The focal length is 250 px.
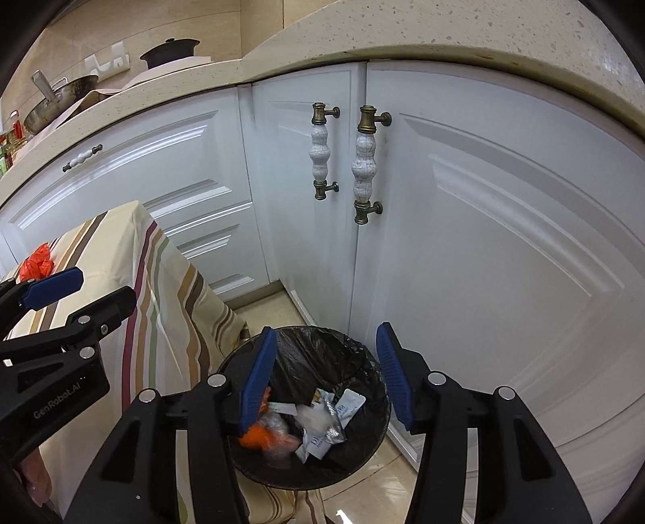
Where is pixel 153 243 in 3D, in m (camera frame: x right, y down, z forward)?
(-0.284, -0.045, 0.336)

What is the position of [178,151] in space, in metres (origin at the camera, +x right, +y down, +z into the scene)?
(-0.331, -0.269, 0.438)

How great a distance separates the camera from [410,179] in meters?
0.19

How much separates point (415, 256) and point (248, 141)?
496mm

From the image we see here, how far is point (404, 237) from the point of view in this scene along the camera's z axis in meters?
0.23

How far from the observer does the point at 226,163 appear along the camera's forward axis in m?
0.53

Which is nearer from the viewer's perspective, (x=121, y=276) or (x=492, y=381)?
(x=492, y=381)

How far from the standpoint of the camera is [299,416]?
360mm

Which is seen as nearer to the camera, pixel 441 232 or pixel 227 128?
pixel 441 232

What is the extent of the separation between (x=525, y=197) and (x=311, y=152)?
0.698 ft

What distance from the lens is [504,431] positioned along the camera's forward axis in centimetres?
4.6

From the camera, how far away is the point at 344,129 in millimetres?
234

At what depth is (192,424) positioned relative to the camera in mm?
53

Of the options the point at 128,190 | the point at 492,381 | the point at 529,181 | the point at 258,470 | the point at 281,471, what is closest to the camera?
the point at 529,181

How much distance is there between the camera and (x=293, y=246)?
0.56 m

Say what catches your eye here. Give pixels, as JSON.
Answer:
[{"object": "bin", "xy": [375, 371]}, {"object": "red bag", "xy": [36, 262]}]

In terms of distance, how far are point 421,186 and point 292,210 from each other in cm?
32.5

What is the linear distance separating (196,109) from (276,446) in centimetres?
67.5
